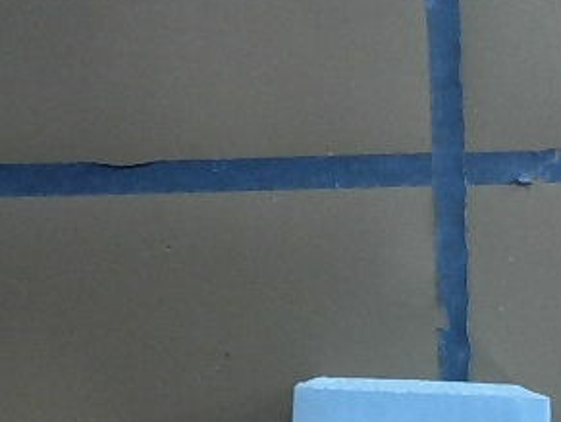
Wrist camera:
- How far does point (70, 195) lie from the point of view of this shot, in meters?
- It's about 0.273 m away.
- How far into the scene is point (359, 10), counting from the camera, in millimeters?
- It's about 269 mm away.
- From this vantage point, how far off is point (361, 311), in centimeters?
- Roughly 25.9 cm.
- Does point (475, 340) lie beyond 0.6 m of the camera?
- no
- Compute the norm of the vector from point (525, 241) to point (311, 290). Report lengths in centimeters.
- About 6.4 cm apart.
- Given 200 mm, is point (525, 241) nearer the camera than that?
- no
